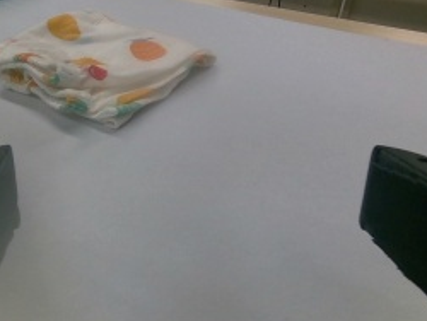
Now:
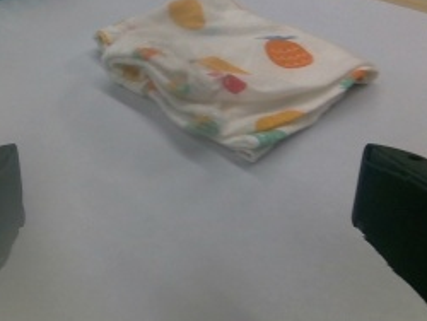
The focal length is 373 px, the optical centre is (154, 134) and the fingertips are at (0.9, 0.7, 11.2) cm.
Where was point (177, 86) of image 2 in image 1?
[49, 76]
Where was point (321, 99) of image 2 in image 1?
[169, 78]
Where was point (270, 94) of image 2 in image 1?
[128, 78]
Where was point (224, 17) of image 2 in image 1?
[97, 29]
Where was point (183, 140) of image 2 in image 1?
[62, 121]
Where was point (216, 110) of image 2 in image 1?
[84, 93]
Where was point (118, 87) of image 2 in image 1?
[8, 91]
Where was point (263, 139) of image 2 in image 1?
[121, 108]
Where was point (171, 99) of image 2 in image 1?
[48, 90]
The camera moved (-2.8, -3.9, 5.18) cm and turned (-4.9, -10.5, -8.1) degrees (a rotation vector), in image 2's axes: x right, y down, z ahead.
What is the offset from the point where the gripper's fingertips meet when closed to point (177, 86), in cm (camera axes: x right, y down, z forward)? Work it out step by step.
Same point in image 1: (49, 76)
Lens distortion: small
Without the rotation = (49, 76) rotated by (4.9, 10.5, 8.1) degrees = (130, 36)
Parallax in y = 36 - 86 = -50 px
Pixels from centre = 36 - 134 = -98 px
Depth = (focal length · move down - pixels from centre · move ahead) / parallax = (373 · (-3.9) - (-98) · 5.18) / (-50) = (-1454.7 - (-507.64)) / (-50) = -947.06 / (-50) = 18.9 cm
Right of the camera = (x - centre x) · depth / focal length = (177 - 154) · 18.9 / 373 = 1.2 cm
Down from the camera = (y - centre y) · depth / focal length = (86 - 134) · 18.9 / 373 = -2.4 cm
Offset = (right, down, depth) - fingertips = (1.2, -2.4, 18.9) - (0.9, 0.7, 11.2) = (0.3, -3.1, 7.7) cm
If I closed now, would that point be between the fingertips? no
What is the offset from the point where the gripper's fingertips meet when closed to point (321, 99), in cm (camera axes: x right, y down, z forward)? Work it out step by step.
Same point in image 1: (169, 78)
Lens distortion: small
Without the rotation = (169, 78) rotated by (4.9, 10.5, 8.1) degrees = (250, 51)
Parallax in x = 250 - 321 = -71 px
Pixels from centre = 250 - 154 = 96 px
Depth = (focal length · move right - pixels from centre · move ahead) / parallax = (373 · (-2.8) - 96 · 5.18) / (-71) = (-1044.4 - 497.28) / (-71) = -1541.68 / (-71) = 21.7 cm
Right of the camera = (x - centre x) · depth / focal length = (321 - 154) · 21.7 / 373 = 9.7 cm
Down from the camera = (y - centre y) · depth / focal length = (99 - 134) · 21.7 / 373 = -2.0 cm
Offset = (right, down, depth) - fingertips = (9.7, -2.0, 21.7) - (0.9, 0.7, 11.2) = (8.8, -2.7, 10.5) cm
If I closed now, would that point be between the fingertips? no
